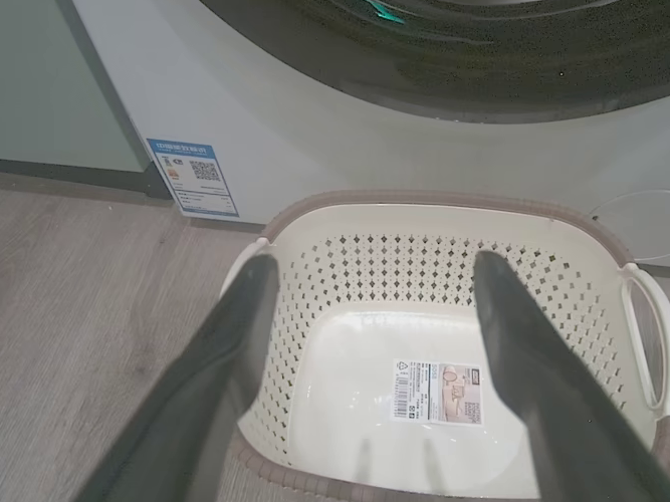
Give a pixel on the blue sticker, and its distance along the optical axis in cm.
193,177, 55.3 centimetres
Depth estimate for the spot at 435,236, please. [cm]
45.8
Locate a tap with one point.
no tap in view
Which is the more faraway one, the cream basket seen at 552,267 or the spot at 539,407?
cream basket seen at 552,267
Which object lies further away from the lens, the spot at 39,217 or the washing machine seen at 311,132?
spot at 39,217
